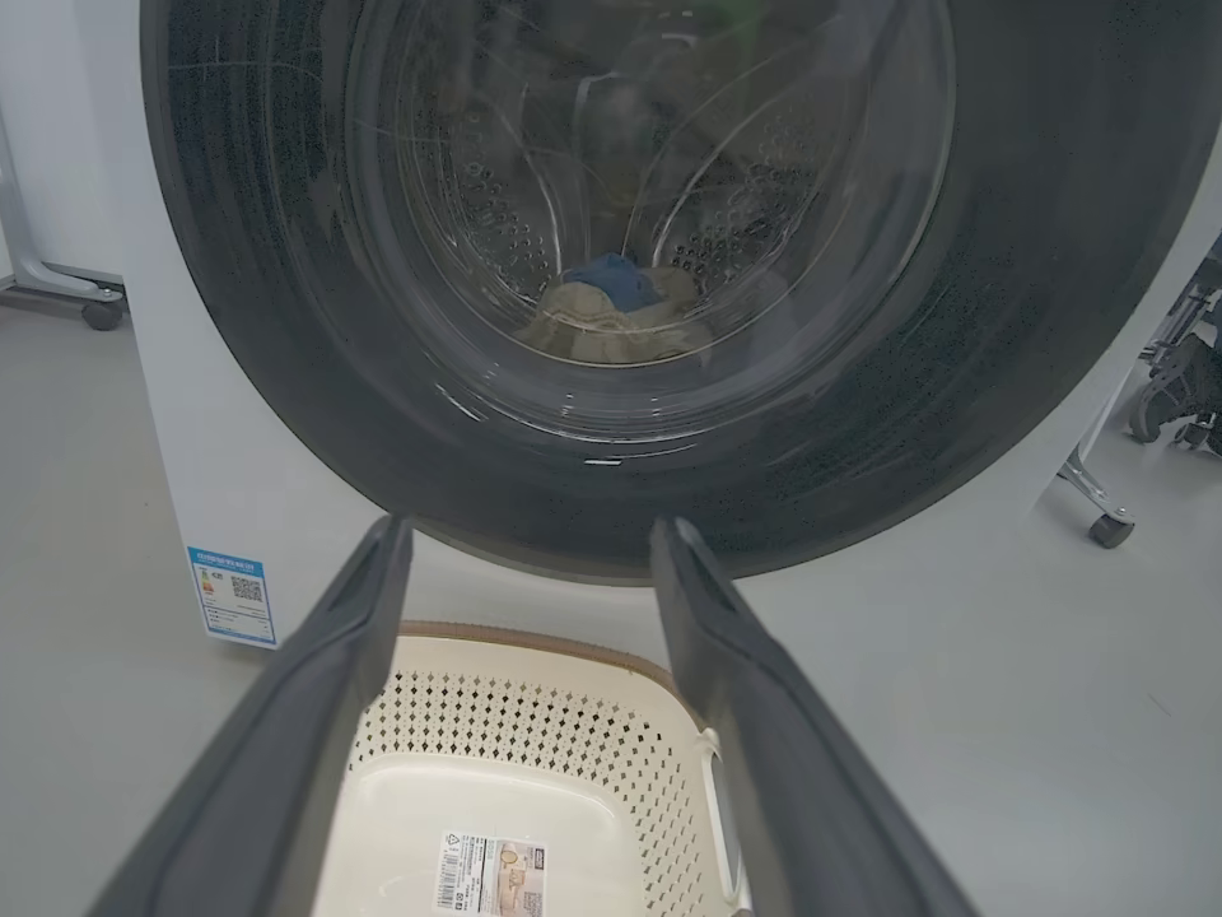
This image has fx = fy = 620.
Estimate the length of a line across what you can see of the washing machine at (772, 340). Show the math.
True size ~ 58.1 cm
Endpoints: (138, 340), (1144, 340)
Apparent size = 1144 - 138 = 1006 px
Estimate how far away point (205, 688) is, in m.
0.546
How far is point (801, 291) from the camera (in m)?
0.363
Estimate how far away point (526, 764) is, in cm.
51.2
